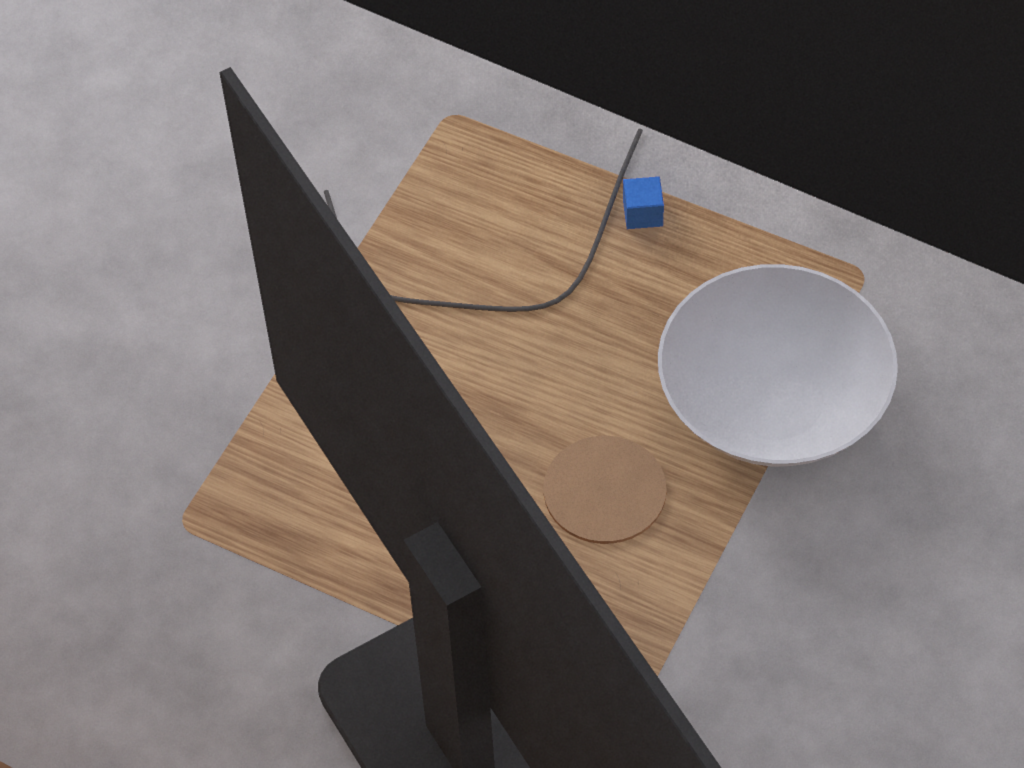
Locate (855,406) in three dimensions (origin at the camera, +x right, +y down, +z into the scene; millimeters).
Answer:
(264, 17, 2010)

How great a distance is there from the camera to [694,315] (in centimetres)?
203.2

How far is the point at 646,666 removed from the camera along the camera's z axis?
4.604 ft

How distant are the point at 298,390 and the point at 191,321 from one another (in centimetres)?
24.5

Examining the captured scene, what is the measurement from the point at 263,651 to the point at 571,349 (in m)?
0.350

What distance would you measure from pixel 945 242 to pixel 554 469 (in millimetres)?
776

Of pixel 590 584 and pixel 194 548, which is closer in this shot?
pixel 590 584

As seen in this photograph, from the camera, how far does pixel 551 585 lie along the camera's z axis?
1482mm

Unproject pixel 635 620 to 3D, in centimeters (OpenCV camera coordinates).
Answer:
(9.1, 17.5, 193.4)

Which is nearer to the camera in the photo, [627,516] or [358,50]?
[627,516]

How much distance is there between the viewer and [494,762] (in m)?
1.864

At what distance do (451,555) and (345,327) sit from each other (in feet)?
0.519

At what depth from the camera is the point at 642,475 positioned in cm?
199.7

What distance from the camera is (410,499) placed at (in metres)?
1.709

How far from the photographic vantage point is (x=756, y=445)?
2.007 m

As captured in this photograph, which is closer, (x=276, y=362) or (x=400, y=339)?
(x=400, y=339)

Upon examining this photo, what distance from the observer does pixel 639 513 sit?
197.9 centimetres
